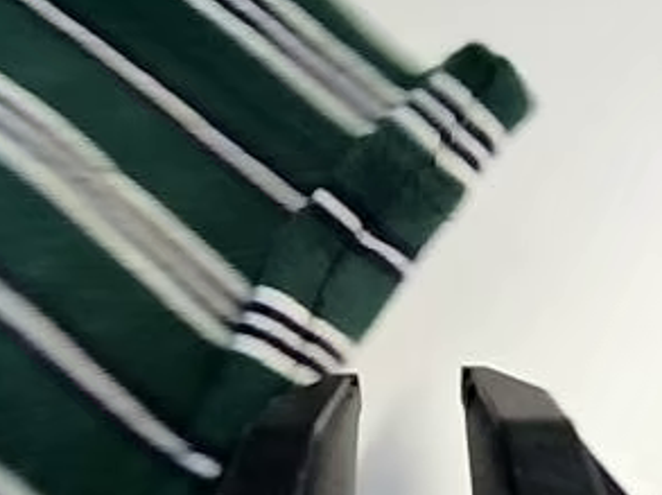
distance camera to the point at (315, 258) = 124 mm.
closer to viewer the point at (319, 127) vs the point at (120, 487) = The point at (120, 487).
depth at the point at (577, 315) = 130 mm.
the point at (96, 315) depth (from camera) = 123 mm.
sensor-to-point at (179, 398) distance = 117 mm.
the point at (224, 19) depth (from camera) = 160 mm.
